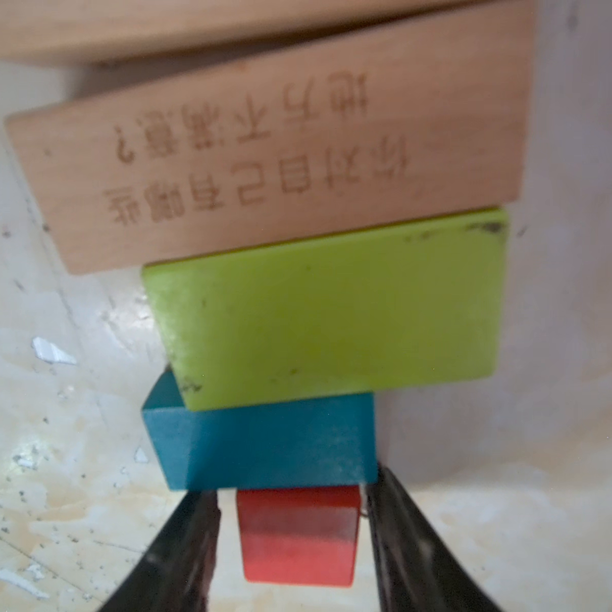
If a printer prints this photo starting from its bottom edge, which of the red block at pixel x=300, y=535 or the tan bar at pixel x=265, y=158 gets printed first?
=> The red block
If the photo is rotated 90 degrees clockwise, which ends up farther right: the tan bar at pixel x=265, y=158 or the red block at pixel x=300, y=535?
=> The tan bar
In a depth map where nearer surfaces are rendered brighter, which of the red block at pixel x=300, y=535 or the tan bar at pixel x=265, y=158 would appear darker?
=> The red block
